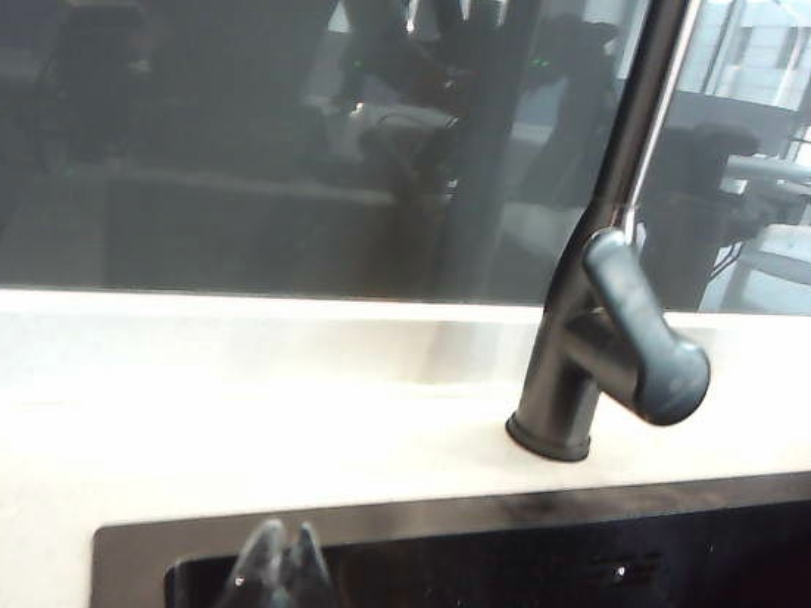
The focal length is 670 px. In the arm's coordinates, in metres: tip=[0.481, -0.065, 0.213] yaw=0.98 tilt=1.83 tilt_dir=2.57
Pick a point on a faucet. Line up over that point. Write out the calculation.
Faucet: pixel (607, 340)
Where the gripper would land: below the image
Offset right in the image: about 0.134 m
Offset up in the image: about 0.220 m
Image right, in the arm's axes = (cos(yaw), sin(yaw)) = (cos(0.98), sin(0.98)) = (0.557, 0.830)
Image up, in the arm's axes = (-sin(yaw), cos(yaw)) = (-0.830, 0.557)
Move = offset right * image right + offset up * image up = 0.134 * (0.557, 0.830) + 0.220 * (-0.830, 0.557) = (-0.108, 0.234) m
Goal = tip + move = (0.481, -0.065) + (-0.108, 0.234) = (0.373, 0.169) m
Distance to move = sqrt((-0.108)^2 + 0.234^2) = 0.258 m
Already lined up (within 0.02 m)? 0.258 >= 0.02, so no
